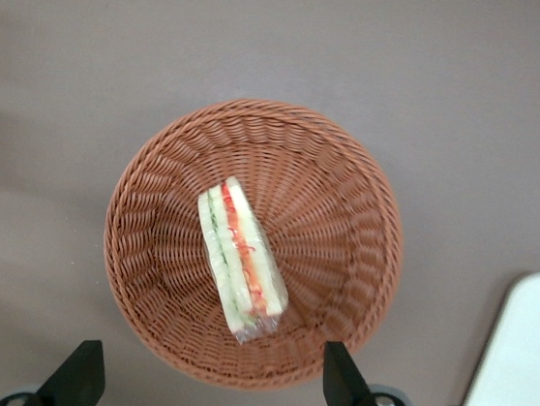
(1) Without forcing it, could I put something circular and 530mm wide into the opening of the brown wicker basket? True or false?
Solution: False
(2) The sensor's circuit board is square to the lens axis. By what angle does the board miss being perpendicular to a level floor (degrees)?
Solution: 84 degrees
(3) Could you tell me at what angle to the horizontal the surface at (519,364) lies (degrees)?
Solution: 0 degrees
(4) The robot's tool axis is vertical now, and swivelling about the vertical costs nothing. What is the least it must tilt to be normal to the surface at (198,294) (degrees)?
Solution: 6 degrees
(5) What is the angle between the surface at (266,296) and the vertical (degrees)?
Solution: 56 degrees
